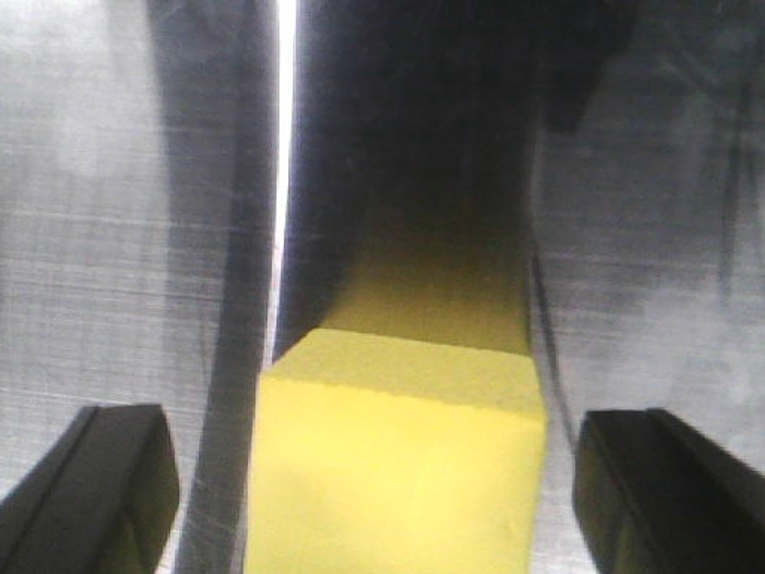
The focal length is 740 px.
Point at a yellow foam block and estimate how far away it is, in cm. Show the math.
Position in the image: (399, 447)
Edges: (250, 483), (533, 512)
Size in the image = √((533 − 250)² + (512 − 483)²) = 284 px
Real size ≈ 5.7 cm
Distance from the camera = focal length × real size / size in the image = 740 × 5.7 / 284 = 14.9 cm
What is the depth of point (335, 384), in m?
0.15
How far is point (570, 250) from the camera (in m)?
0.20
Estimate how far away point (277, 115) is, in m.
0.21
